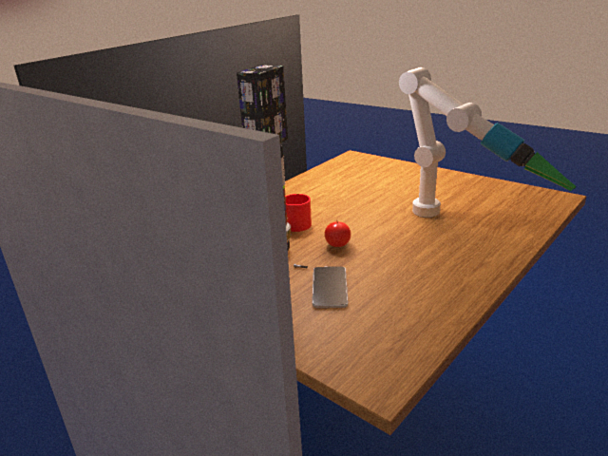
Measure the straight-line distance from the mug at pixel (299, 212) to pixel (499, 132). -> 53.0 cm.
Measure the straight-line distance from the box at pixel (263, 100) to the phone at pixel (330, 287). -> 44.3 cm.
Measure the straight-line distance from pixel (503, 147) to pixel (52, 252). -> 99.3 cm.
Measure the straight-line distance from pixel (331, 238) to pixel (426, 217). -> 32.1 cm.
